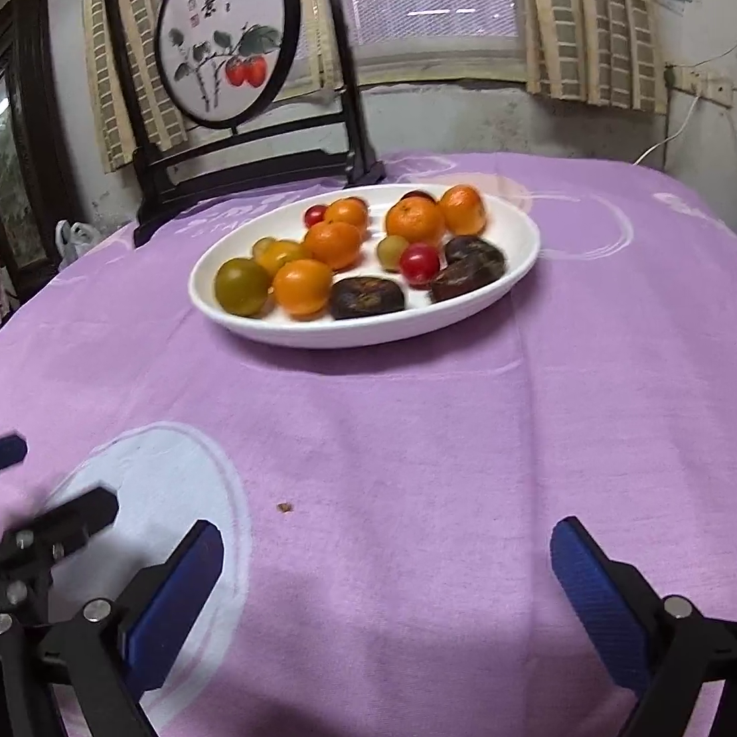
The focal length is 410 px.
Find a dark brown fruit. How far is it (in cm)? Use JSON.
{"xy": [356, 297], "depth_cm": 21.1}
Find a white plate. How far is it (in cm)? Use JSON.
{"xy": [511, 230], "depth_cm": 28.2}
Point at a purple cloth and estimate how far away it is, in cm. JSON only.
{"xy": [411, 677], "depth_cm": 10.9}
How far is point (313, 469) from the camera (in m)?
0.175
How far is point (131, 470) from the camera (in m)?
0.186
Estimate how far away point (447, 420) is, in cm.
18.5
